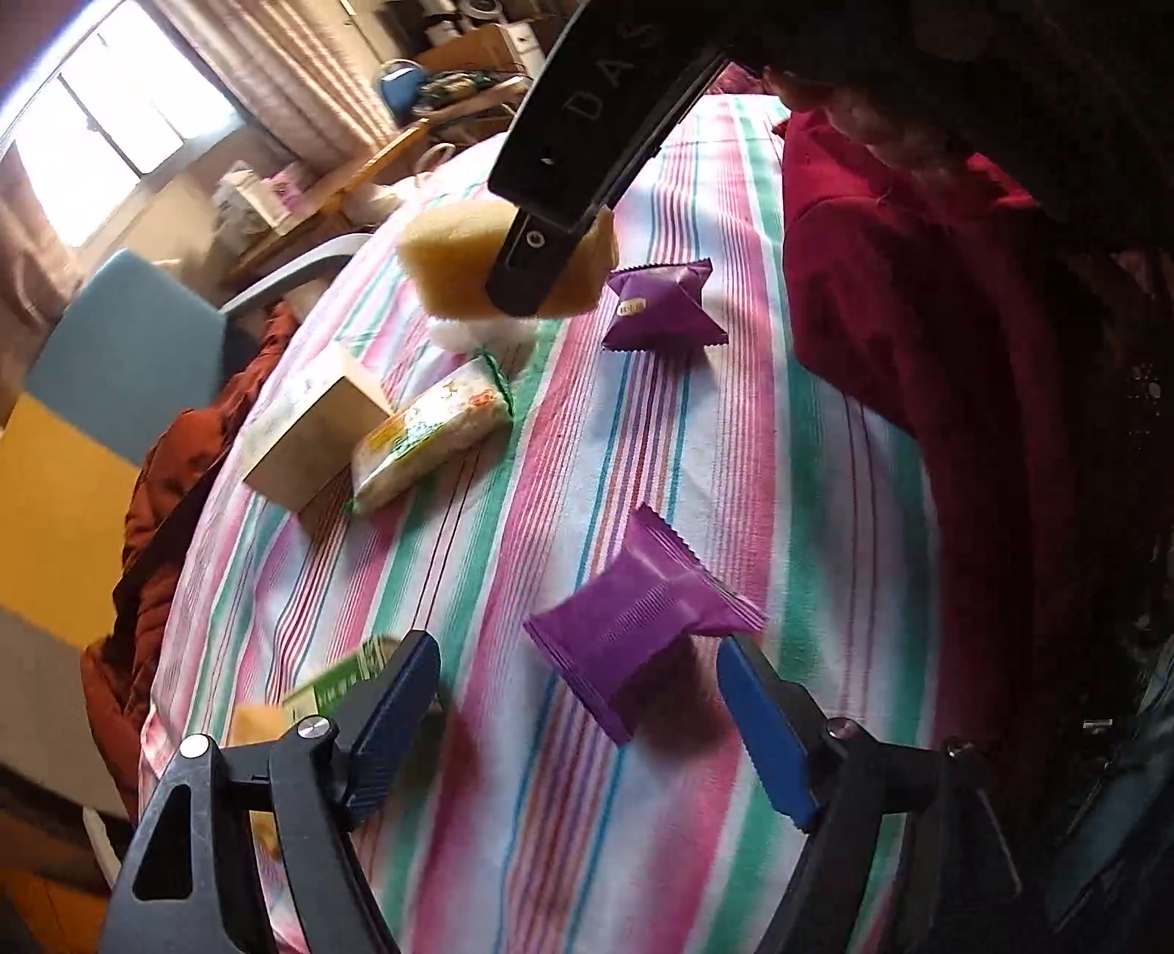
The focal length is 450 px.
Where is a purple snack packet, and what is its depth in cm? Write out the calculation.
Pixel: (654, 594)
Opposite edges: (574, 692), (702, 565)
Span in pixels = sqrt((702 - 574)^2 + (692 - 565)^2) = 180 px
Physical span ≈ 6.0 cm
Distance from the camera = focal length * physical span / span in pixels = 450 * 6.0 / 180 = 15.0 cm
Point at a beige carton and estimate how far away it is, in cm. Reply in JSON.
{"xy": [299, 442], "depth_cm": 23.9}
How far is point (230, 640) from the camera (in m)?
0.249
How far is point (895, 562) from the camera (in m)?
0.141
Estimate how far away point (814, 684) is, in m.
0.136
